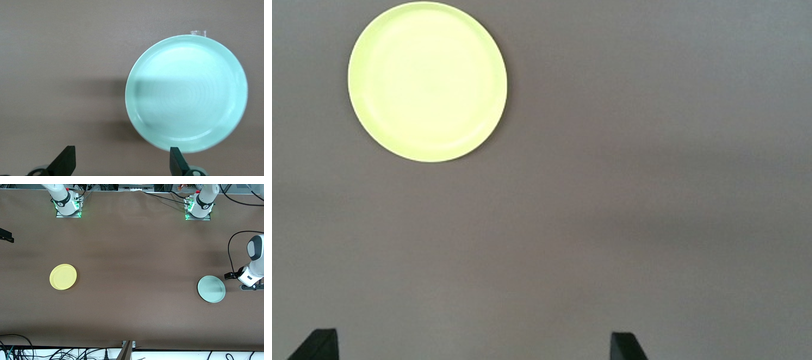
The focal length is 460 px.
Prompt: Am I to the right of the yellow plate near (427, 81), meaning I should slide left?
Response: Yes

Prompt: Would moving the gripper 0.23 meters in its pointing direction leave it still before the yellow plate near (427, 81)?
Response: Yes

